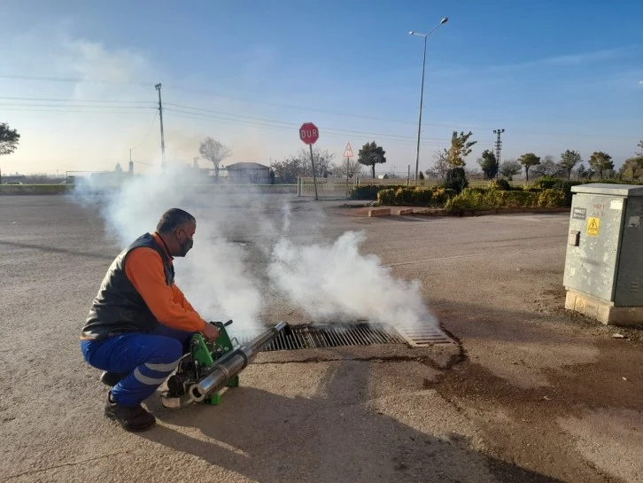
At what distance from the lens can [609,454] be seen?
2.58 metres

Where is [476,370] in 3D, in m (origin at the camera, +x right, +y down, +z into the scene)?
(1.38, 1.15, 3.67)

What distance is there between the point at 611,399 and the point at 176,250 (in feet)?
11.7

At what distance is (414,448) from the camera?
2.59m

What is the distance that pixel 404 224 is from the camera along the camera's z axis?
43.8 ft

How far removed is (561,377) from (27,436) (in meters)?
4.08

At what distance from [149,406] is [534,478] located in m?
2.60

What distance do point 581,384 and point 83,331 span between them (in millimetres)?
3915

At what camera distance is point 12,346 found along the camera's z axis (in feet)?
13.1

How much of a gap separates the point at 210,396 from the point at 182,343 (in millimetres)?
469

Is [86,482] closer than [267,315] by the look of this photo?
Yes

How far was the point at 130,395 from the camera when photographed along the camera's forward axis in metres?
2.73

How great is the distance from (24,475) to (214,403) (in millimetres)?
1150

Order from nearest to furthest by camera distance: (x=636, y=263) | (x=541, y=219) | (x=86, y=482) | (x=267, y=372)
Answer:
(x=86, y=482) → (x=267, y=372) → (x=636, y=263) → (x=541, y=219)

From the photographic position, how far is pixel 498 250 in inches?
362

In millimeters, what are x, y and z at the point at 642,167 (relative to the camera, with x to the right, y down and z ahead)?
(24195, -5540, 31016)

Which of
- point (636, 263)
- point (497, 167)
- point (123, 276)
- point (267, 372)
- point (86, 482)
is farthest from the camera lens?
point (497, 167)

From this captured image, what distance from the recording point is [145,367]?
2701 mm

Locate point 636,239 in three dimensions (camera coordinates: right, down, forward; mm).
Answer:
(3452, -19, 4512)

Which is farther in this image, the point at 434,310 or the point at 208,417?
the point at 434,310

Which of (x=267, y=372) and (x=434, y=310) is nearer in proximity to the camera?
(x=267, y=372)

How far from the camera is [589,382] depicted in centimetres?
349

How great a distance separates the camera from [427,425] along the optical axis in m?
2.84
